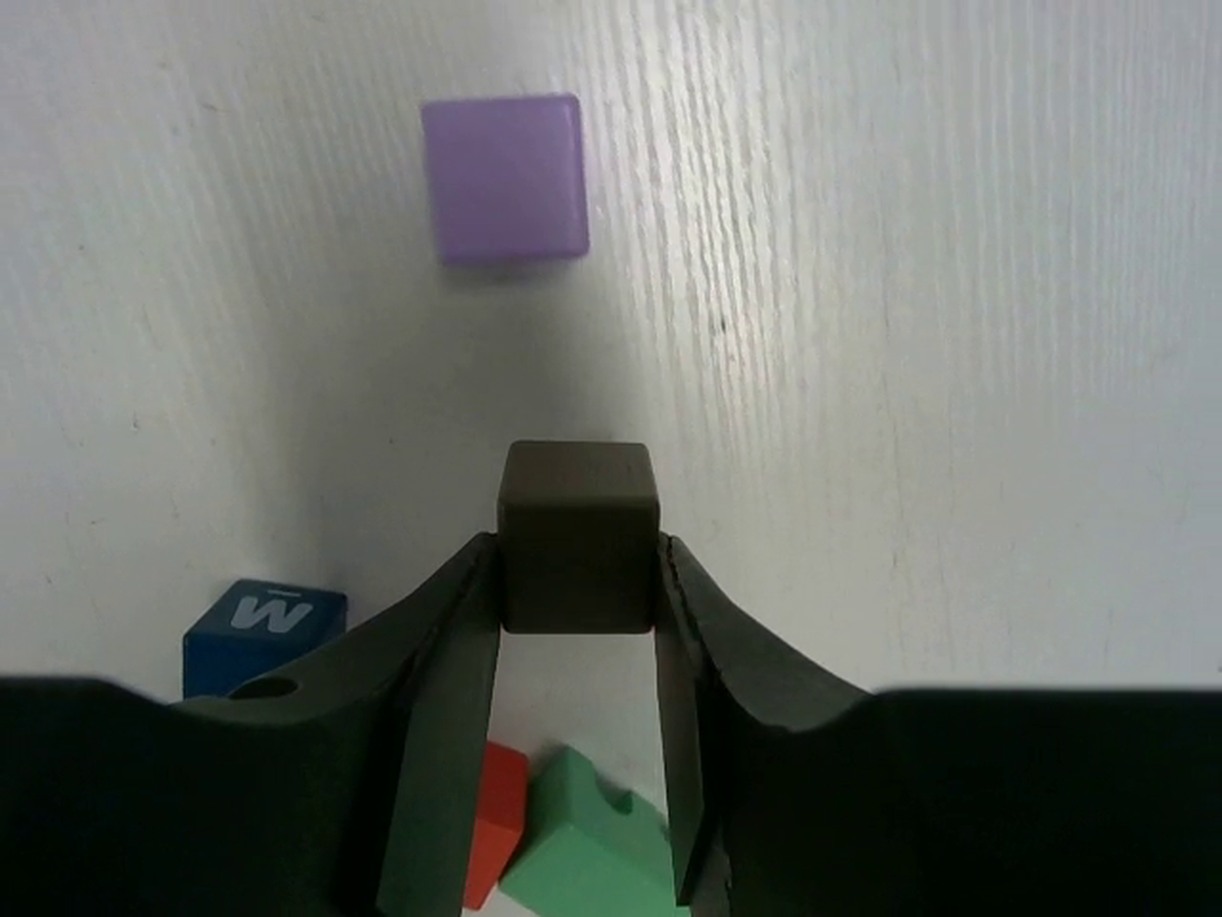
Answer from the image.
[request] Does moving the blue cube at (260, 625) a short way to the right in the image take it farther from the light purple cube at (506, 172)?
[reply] no
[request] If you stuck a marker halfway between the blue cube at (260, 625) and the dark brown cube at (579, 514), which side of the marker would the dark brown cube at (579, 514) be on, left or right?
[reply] right
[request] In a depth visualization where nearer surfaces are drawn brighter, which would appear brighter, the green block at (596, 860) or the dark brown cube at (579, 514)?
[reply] the dark brown cube
